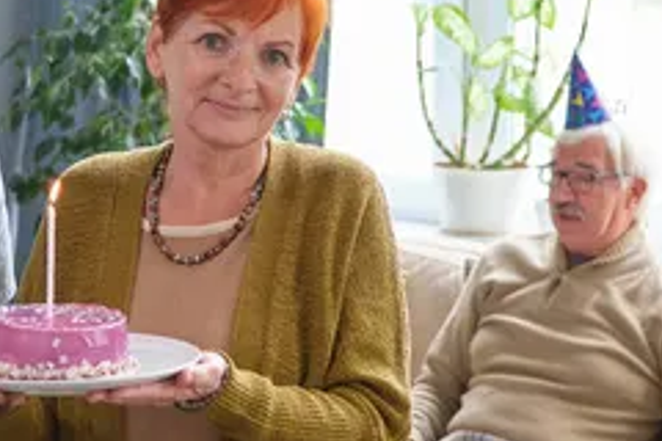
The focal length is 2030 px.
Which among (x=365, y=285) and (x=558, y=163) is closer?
(x=365, y=285)

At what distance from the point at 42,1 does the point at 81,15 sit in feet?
1.39

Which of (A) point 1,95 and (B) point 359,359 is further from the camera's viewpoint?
(A) point 1,95

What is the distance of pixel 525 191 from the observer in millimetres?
4441

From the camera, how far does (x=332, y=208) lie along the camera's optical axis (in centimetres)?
179

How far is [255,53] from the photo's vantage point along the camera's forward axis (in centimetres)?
181

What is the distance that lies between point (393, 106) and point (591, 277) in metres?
1.29

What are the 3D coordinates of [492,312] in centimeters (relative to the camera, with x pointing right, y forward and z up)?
(29, 375, -17)

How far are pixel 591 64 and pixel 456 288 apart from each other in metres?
0.82

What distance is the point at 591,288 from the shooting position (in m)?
3.64

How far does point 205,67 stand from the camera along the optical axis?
180 centimetres

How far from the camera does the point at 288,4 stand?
1834 mm

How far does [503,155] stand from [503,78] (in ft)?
0.61

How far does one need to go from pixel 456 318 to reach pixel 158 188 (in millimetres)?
1996

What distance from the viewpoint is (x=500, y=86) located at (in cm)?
436

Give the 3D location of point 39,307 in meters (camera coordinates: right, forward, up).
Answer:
(-0.24, 1.65, -0.07)

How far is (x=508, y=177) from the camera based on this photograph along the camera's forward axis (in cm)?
438

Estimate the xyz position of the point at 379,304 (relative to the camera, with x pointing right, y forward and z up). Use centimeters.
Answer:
(4, 179, -7)

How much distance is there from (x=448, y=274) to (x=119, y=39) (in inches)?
37.5

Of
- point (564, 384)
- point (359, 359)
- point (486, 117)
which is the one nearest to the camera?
point (359, 359)

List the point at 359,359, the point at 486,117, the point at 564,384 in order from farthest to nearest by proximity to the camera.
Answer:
1. the point at 486,117
2. the point at 564,384
3. the point at 359,359

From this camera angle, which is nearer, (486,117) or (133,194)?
(133,194)

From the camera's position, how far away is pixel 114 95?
4.53 metres
